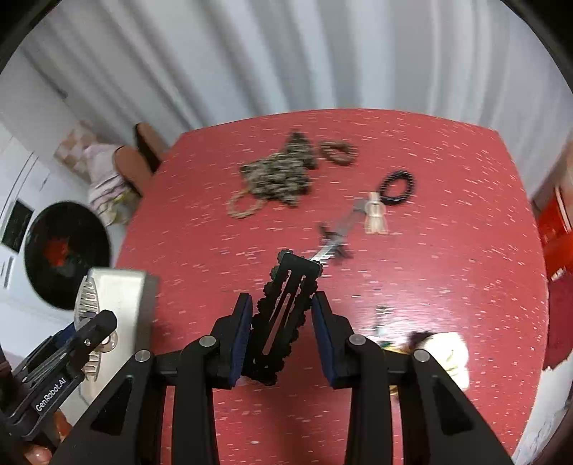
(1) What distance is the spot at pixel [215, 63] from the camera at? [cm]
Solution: 46.1 cm
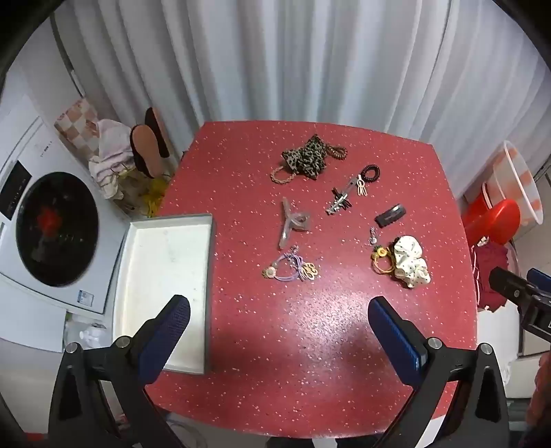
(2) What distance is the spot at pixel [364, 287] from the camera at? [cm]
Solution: 35.1 cm
